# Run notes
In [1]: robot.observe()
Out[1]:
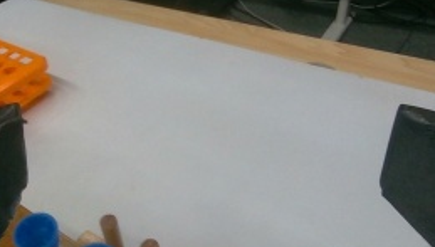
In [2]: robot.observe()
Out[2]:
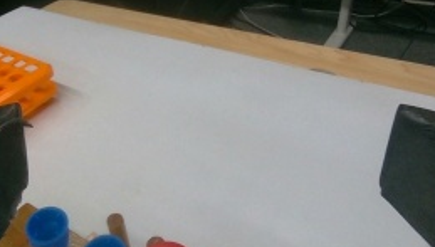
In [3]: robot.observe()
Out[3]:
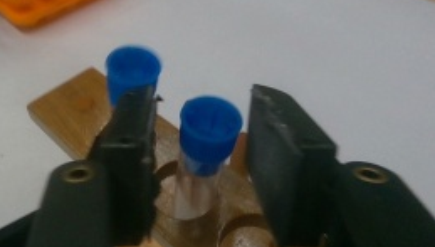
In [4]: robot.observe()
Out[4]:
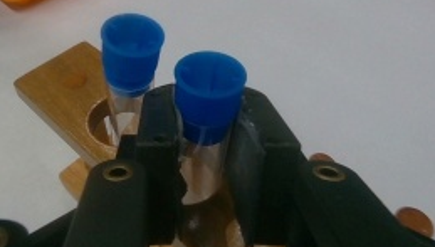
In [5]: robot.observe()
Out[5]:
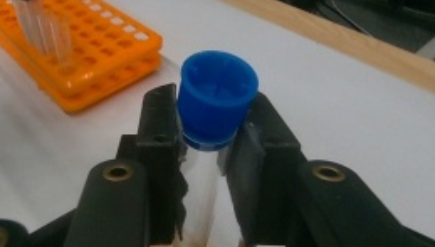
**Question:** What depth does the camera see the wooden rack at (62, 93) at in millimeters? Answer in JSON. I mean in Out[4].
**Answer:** {"value_mm": 127}

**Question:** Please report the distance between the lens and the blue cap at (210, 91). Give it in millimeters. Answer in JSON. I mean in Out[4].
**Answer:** {"value_mm": 71}

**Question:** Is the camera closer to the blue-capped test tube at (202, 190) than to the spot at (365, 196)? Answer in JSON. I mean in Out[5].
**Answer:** {"value": false}

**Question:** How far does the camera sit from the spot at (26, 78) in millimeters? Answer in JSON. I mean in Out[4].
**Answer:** {"value_mm": 132}

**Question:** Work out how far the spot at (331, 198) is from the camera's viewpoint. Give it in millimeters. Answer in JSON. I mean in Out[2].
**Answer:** {"value_mm": 304}

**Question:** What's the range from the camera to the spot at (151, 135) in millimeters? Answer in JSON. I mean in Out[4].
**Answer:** {"value_mm": 74}

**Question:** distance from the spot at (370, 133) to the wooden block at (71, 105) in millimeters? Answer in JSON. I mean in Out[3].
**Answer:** {"value_mm": 197}

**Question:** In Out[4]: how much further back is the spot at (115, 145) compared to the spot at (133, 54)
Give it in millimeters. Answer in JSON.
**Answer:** {"value_mm": 44}

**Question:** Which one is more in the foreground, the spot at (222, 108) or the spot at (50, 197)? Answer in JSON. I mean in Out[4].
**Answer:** {"value": "spot at (222, 108)"}

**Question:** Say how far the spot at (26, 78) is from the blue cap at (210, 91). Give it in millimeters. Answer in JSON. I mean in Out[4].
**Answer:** {"value_mm": 95}

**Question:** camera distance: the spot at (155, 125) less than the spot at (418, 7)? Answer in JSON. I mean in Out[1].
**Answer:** {"value": true}

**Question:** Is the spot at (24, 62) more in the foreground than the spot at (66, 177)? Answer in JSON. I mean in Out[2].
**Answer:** {"value": false}

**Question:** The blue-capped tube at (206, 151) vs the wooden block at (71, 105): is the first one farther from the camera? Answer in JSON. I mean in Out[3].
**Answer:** {"value": false}

